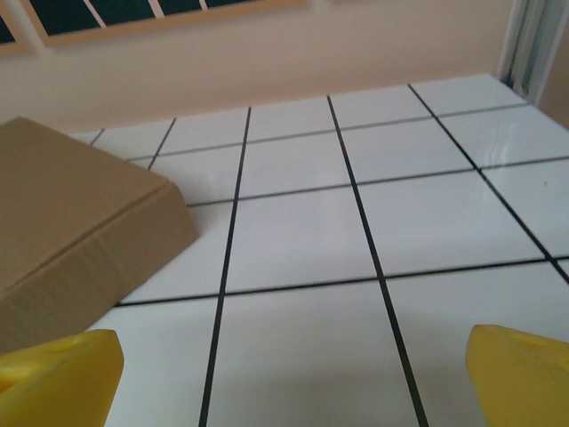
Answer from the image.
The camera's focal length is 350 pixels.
Prompt: remaining end effector advance to the box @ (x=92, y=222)? In cm, please. Just the number.
Response: 11.7

Prompt: Hey, is the hand aimed at the box to within about 4.8 cm?
Response: nope

